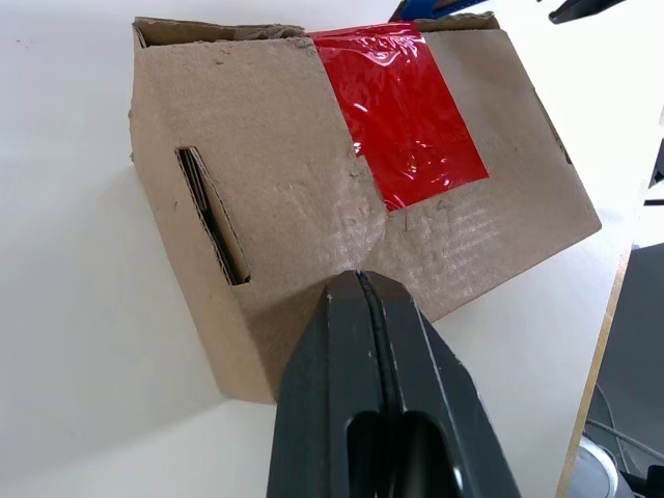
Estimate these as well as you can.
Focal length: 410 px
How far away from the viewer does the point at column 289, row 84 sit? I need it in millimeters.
109 mm
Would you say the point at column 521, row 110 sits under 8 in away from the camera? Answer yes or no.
Yes
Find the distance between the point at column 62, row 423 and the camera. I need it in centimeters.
11.6 cm
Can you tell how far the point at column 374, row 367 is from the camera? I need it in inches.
2.4 in
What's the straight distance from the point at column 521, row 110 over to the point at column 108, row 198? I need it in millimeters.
149 mm
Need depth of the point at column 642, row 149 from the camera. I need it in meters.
0.301 m
